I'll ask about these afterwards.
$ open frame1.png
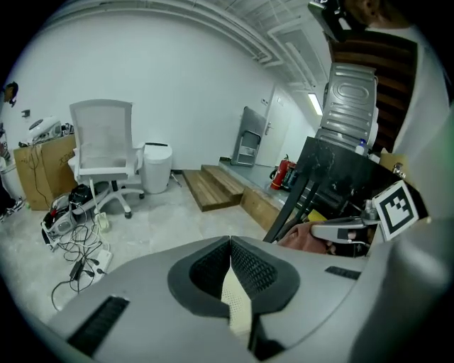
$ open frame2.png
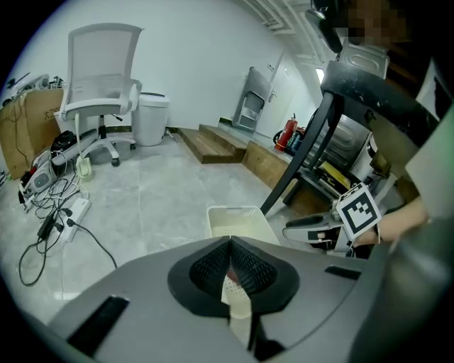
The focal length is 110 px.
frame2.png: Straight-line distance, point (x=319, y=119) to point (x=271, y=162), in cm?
approximately 70 centimeters
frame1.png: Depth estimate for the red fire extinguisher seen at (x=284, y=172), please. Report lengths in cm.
approximately 134 centimeters
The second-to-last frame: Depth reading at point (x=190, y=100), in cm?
approximately 130 centimeters
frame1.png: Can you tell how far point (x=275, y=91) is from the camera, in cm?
approximately 199 centimeters
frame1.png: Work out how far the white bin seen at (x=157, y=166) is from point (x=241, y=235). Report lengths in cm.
approximately 106 centimeters
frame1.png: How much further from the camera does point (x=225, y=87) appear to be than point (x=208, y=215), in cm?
approximately 37 centimeters
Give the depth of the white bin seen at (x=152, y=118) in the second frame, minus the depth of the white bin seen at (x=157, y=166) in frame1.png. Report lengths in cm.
-19 centimeters
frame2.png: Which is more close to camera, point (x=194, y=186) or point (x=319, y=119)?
point (x=319, y=119)
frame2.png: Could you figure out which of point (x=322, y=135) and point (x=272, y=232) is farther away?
point (x=322, y=135)
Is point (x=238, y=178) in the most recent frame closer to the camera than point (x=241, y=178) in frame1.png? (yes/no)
yes
